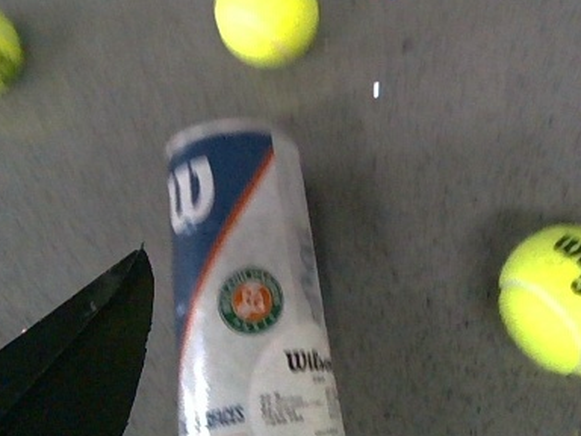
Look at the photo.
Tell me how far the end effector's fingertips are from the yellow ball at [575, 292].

approx. 19.2 cm

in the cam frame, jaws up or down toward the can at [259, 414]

down

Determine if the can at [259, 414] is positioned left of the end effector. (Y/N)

Y

